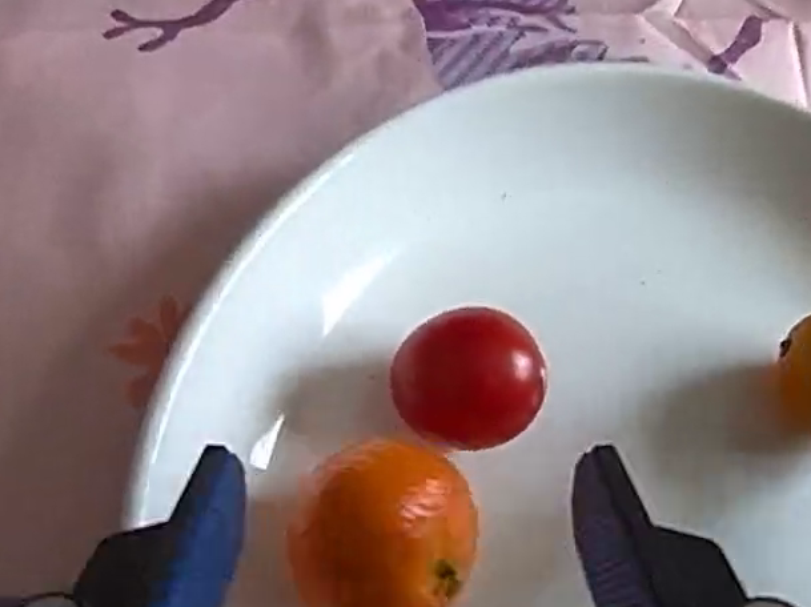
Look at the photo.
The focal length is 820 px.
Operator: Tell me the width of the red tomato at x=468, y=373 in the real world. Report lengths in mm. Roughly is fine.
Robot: About 31mm
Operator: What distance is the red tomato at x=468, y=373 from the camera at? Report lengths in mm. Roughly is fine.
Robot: About 162mm
